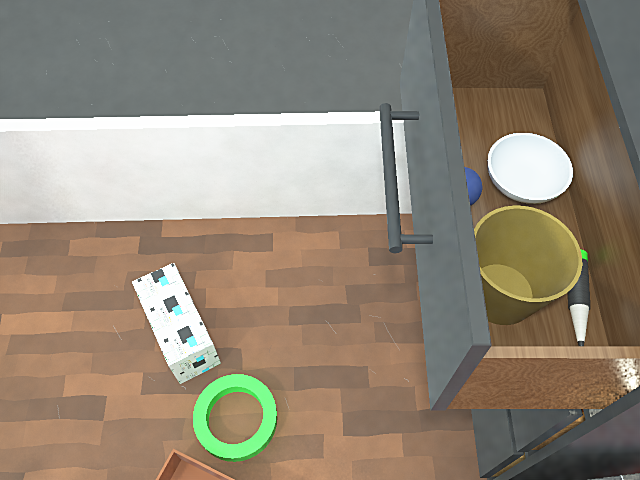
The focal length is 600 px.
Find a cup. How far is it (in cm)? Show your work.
Location: (524, 262)
Opposite edges: (522, 206), (538, 310)
Apparent size = √((538 - 522)² + (310 - 206)²) = 105 px
Physical size ≈ 8.8 cm
Depth = focal length · physical size / apparent size = 600 · 8.8 / 105 = 50.3 cm
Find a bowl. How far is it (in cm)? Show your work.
Location: (529, 168)
Opposite edges: (488, 168), (571, 168)
Apparent size = 571 - 488 = 83 px
Physical size ≈ 7.8 cm
Depth = focal length · physical size / apparent size = 600 · 7.8 / 83 = 56.4 cm
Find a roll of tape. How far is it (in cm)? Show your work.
Location: (208, 403)
Opposite edges: (235, 374), (235, 461)
Apparent size = 461 - 374 = 87 px
Physical size ≈ 11.3 cm
Depth = focal length · physical size / apparent size = 600 · 11.3 / 87 = 77.9 cm
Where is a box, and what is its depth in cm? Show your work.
Location: (176, 323)
Opposite edges: (153, 272), (199, 373)
Apparent size = √((199 - 153)² + (373 - 272)²) = 111 px
Physical size ≈ 15.6 cm
Depth = focal length · physical size / apparent size = 600 · 15.6 / 111 = 84.3 cm
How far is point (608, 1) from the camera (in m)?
0.504
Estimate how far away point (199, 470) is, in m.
0.787
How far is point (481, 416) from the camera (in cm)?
77.1
